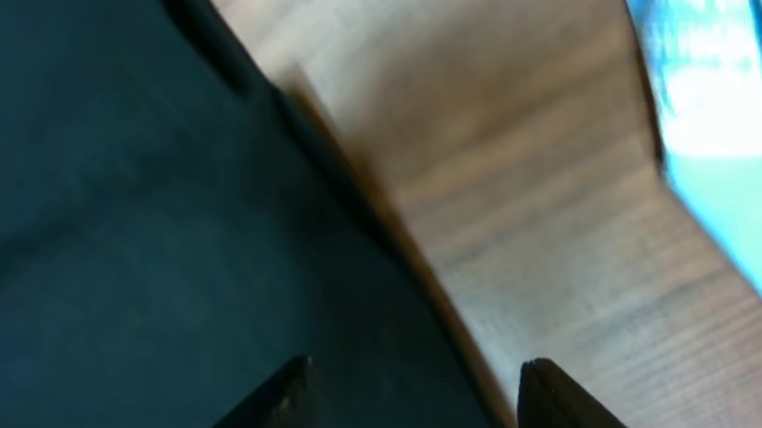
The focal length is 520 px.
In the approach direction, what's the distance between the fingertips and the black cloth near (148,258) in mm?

Approximately 58 mm

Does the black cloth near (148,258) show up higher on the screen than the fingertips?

Yes

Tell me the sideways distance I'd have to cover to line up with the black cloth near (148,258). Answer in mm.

Left 80 mm

